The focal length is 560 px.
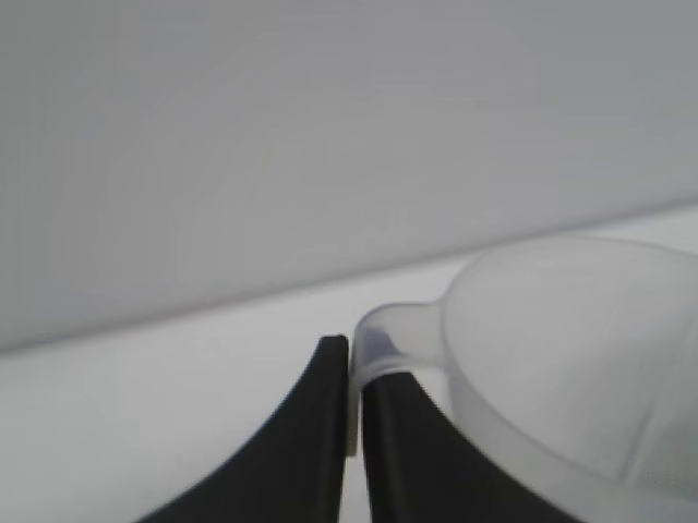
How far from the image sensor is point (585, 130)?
0.399 metres

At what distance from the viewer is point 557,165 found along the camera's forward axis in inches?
16.16

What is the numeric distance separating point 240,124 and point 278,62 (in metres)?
0.043

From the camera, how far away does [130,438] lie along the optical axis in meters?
0.296

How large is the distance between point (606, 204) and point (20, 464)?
42.2 cm

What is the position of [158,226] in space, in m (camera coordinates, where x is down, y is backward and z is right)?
(-0.013, -0.345, -0.120)

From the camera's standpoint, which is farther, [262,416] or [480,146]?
[480,146]

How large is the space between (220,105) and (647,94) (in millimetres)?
288

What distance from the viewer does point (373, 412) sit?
9.1cm

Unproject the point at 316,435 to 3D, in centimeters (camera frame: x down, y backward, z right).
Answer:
(2.7, -8.1, -0.6)

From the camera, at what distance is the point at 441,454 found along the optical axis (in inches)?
3.02

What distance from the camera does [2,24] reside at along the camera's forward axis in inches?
10.31

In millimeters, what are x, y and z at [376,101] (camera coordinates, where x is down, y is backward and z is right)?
(-88, -343, 13)

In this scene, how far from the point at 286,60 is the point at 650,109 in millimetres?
263

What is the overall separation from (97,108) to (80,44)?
0.110 feet

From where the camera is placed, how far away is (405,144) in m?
0.368

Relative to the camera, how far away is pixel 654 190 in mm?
450

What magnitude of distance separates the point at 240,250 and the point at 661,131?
1.036 ft

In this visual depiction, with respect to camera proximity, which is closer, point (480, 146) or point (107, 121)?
point (107, 121)

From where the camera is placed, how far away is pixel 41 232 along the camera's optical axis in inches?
12.83
